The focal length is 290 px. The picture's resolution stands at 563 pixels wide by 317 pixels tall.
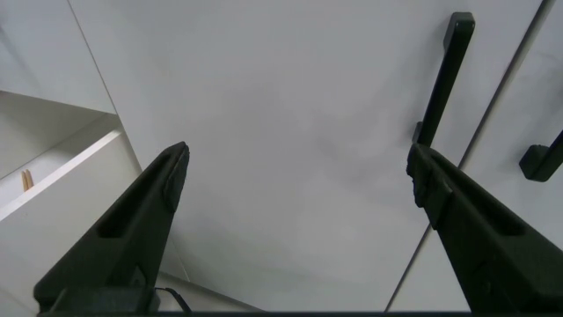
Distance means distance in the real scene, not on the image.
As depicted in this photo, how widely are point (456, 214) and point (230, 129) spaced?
0.247m

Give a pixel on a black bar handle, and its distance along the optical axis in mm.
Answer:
(444, 75), 187 mm

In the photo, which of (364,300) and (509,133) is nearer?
(509,133)

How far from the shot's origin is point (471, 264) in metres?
0.081

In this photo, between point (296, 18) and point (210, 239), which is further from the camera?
point (210, 239)

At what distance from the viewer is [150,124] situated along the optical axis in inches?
13.65

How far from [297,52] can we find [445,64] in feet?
0.351

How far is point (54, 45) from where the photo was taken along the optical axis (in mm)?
320

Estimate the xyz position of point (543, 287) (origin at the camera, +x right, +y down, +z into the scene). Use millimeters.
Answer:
(56, 27, 60)

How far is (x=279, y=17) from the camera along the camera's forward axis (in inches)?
8.57

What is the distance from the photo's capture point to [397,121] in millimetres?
243

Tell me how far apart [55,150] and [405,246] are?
0.672m

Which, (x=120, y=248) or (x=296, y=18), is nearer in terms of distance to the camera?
(x=120, y=248)

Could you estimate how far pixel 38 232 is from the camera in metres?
0.330

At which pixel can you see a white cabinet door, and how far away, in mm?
(281, 132), 287 mm

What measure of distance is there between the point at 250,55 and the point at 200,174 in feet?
0.611

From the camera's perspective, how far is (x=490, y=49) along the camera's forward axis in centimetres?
19.0

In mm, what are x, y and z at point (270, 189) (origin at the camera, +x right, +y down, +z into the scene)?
(-10, 37, 346)

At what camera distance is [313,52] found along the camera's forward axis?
0.744 feet
